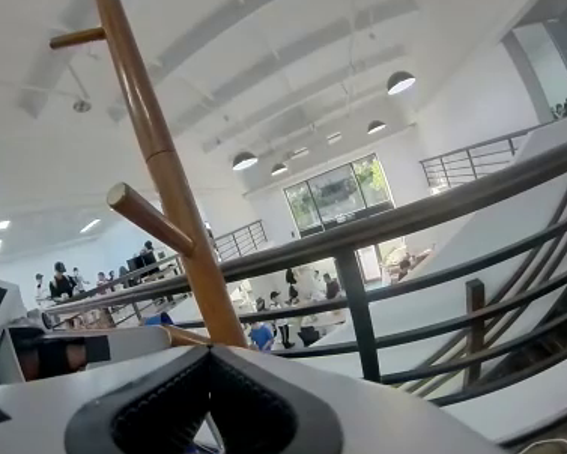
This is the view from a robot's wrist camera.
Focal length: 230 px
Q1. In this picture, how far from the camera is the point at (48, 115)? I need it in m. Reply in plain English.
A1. From the viewpoint of this photo, the point at (48, 115) is 1.867 metres away.

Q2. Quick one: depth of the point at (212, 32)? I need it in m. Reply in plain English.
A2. The point at (212, 32) lies at roughly 2.569 metres from the camera.

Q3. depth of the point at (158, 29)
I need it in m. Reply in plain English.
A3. Along the camera's viewing axis, the point at (158, 29) is 2.072 metres out.

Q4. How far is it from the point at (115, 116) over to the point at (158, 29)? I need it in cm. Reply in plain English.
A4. distance from the point at (115, 116) to the point at (158, 29) is roughly 157.3 centimetres

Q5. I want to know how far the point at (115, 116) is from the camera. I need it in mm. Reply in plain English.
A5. The distance from the camera to the point at (115, 116) is 2787 millimetres.

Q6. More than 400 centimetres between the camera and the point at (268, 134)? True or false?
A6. True

